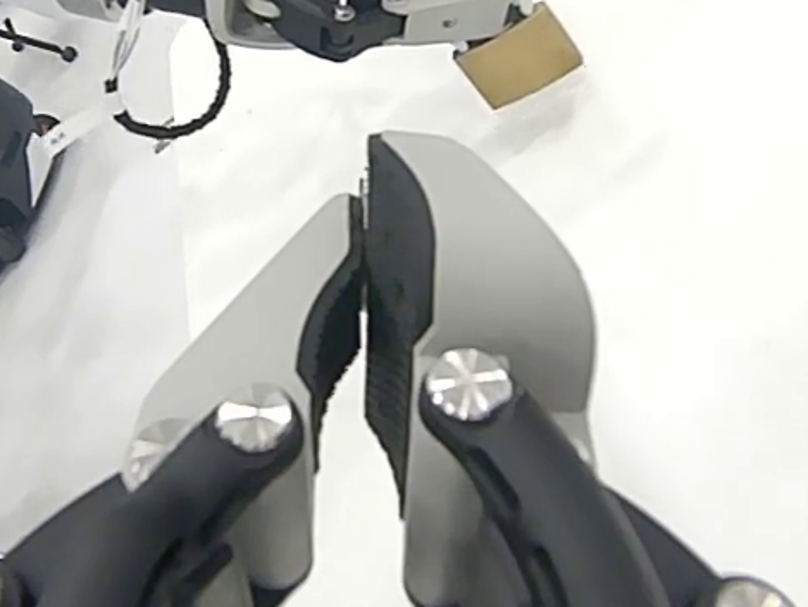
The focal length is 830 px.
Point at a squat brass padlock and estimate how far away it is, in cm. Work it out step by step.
Location: (522, 54)
Edge pixels: (475, 89), (565, 32)
Size in pixels = sqrt((565 - 475)**2 + (89 - 32)**2) = 107 px
Physical size ~ 4.4 cm
Depth = focal length * physical size / size in pixels = 830 * 4.4 / 107 = 34.1 cm
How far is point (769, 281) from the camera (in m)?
0.25
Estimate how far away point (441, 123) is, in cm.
40.1
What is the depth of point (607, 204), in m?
0.31
